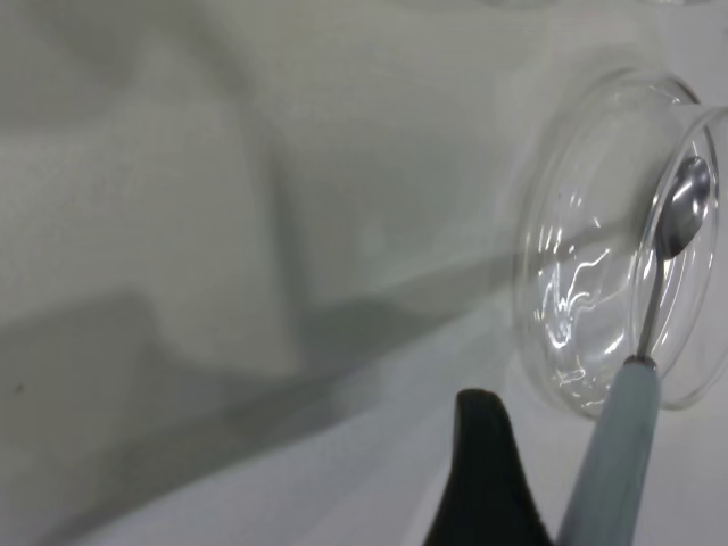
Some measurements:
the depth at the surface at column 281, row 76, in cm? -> Approx. 11.3cm.
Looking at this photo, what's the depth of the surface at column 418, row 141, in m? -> Approx. 0.137m.
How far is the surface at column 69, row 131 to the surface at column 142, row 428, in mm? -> Approx. 45mm.
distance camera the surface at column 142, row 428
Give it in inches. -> Approx. 4.2in.
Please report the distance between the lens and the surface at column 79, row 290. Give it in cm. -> Approx. 9.7cm.
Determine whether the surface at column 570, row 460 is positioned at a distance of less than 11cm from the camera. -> No.
